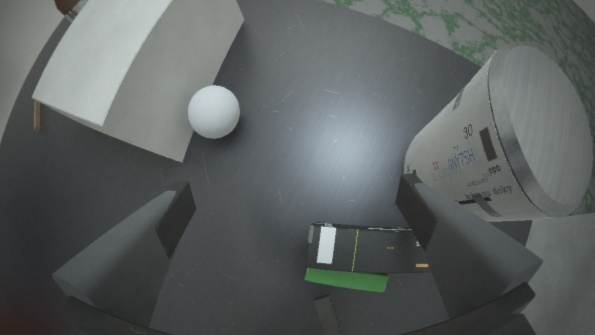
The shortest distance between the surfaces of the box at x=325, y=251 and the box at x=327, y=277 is 0.5 cm.
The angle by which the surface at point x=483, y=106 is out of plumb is 0°.
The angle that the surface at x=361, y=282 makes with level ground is 0°.
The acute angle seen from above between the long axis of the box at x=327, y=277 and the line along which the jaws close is 14°.
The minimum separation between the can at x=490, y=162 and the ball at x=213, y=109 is 12.4 cm.
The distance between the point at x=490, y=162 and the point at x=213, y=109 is 15.3 cm.
